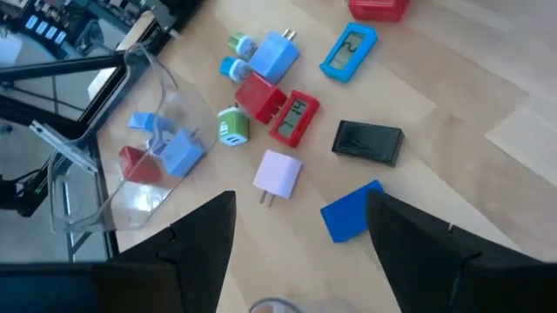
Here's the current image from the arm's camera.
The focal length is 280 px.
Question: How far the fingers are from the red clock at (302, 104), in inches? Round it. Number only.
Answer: 9

